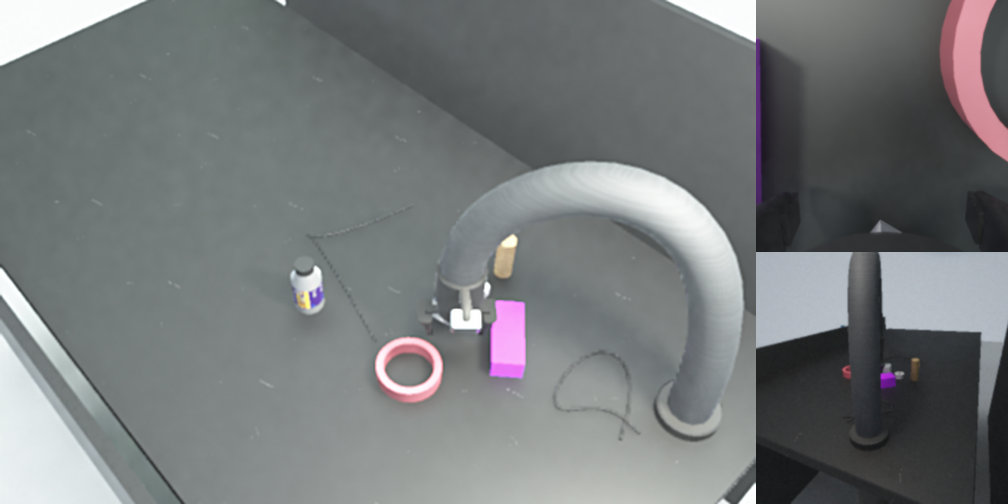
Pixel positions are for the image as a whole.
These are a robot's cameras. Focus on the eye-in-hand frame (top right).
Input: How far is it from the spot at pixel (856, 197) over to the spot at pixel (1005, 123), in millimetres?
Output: About 76 millimetres.
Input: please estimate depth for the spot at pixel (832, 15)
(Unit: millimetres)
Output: It's about 125 millimetres away.
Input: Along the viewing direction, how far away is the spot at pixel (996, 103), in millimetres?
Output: 136 millimetres.
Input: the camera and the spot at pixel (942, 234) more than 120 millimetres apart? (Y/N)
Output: Y
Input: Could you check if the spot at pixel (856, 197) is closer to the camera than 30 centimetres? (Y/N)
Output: Y
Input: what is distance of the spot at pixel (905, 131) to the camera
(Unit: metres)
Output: It's roughly 0.139 metres from the lens.
